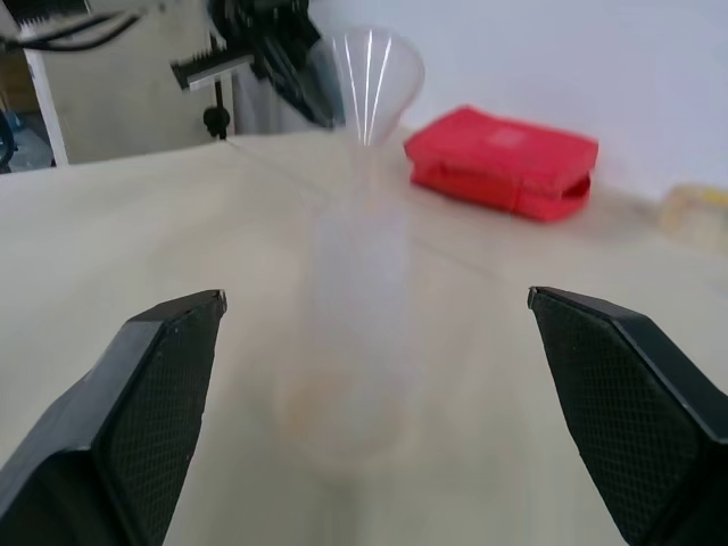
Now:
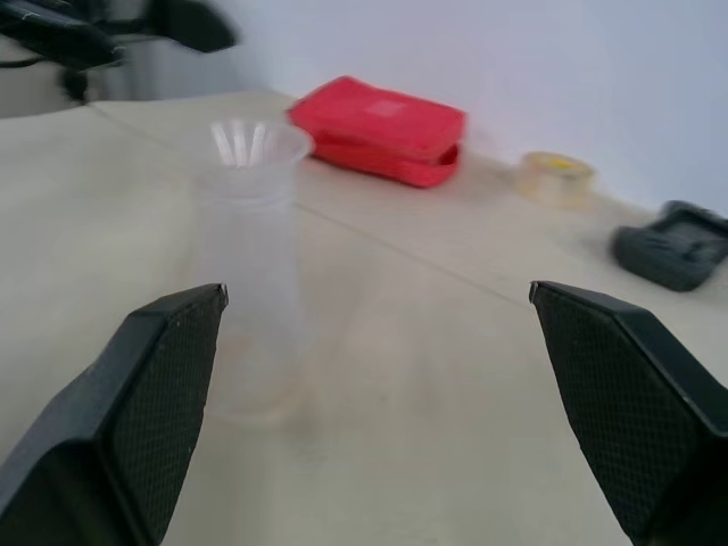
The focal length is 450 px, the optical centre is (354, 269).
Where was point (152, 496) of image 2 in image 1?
on the gripper
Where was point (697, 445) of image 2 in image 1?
on the gripper
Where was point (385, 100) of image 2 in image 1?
[507, 129]
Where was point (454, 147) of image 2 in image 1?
[585, 179]
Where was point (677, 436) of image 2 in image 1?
on the gripper
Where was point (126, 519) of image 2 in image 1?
on the gripper
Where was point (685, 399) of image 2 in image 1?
on the gripper
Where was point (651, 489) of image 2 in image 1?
on the gripper
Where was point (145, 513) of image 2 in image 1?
on the gripper
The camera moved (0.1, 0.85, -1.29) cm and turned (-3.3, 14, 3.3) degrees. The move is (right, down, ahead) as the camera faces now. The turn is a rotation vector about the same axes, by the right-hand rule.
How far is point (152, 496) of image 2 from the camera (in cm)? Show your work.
Match in image 1: it moves with the camera, so can't triangulate
Depth by eye ≈ 6.4 cm
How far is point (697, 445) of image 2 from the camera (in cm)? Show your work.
Match in image 1: it moves with the camera, so can't triangulate
Depth by eye ≈ 5.6 cm
